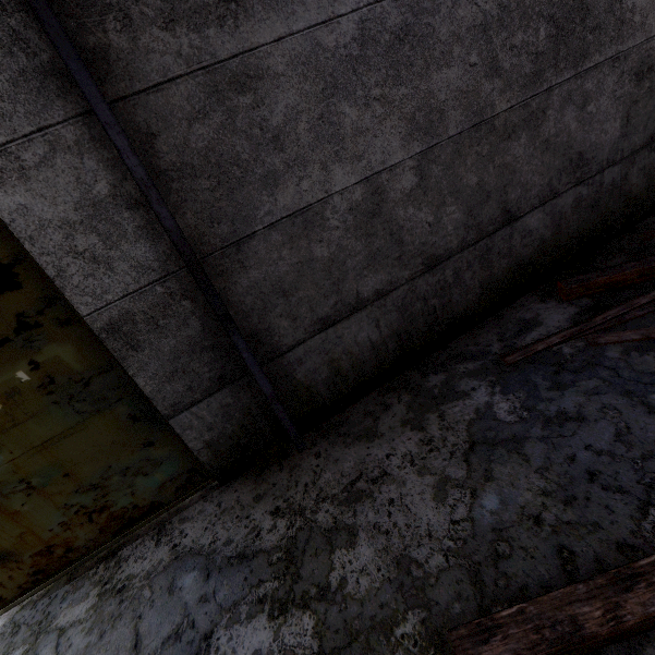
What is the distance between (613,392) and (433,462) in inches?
73.2

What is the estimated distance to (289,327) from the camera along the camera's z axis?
391 cm

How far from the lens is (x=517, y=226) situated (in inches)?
188

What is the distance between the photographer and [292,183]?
3440 mm

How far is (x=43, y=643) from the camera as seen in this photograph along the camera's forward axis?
10.9 feet

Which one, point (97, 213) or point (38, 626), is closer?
point (97, 213)

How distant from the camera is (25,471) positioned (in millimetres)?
3471

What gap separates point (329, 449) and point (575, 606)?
2506mm

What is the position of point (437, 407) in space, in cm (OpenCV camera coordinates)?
(127, 93, 407)

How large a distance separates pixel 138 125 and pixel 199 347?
1.99 metres

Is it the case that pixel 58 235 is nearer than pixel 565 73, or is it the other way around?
pixel 58 235

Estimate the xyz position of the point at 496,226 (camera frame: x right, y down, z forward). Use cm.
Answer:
(220, -132, 464)

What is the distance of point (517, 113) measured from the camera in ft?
13.8

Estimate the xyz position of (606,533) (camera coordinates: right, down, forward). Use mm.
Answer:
(2002, 1483, 2522)

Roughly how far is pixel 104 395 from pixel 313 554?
2611 mm

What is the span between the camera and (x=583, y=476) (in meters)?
2.89

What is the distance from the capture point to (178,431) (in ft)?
12.3

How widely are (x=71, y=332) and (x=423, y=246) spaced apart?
12.7 ft

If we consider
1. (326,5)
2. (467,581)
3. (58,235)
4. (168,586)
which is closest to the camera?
(467,581)

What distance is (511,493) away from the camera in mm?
2979

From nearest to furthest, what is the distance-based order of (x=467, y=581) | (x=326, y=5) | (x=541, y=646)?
(x=541, y=646)
(x=467, y=581)
(x=326, y=5)

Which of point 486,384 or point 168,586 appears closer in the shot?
point 168,586

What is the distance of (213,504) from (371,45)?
5095 mm
